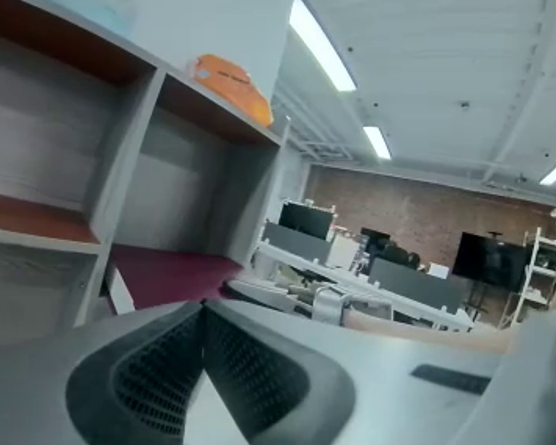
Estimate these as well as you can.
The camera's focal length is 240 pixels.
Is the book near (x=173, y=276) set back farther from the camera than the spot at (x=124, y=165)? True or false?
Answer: True.
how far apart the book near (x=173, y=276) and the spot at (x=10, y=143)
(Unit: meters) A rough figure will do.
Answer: Roughly 0.28 m in a straight line.
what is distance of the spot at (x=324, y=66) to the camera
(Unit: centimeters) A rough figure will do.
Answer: It's roughly 188 cm from the lens.
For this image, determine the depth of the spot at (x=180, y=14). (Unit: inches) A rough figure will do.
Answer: Roughly 11 in.
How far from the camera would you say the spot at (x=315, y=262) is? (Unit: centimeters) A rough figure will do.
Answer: Approximately 254 cm.
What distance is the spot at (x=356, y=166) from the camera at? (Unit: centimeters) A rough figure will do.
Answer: Depth: 509 cm.
